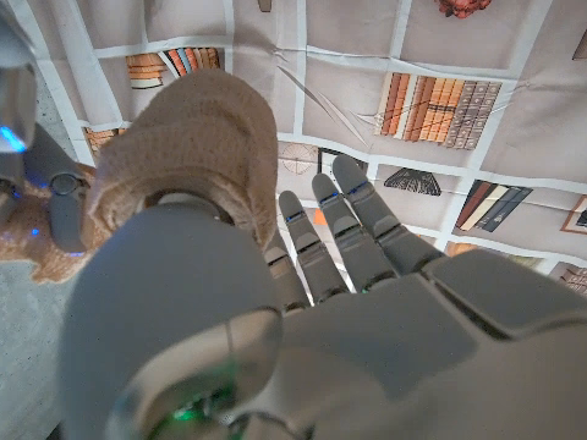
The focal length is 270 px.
From the look of it, the point at (451, 141) is 20.2 inches from the camera.
From the look of it, the point at (564, 225) is 20.5 inches from the camera.
From the look of it, the point at (494, 204) is 21.3 inches from the camera.
From the look of it, the point at (296, 76) is 21.4 inches from the camera.
From the look of it, the point at (190, 67) is 24.0 inches from the camera.
From the look of it, the point at (47, 331) is 38.5 inches from the camera.
The scene depth at the point at (312, 72) is 20.9 inches.
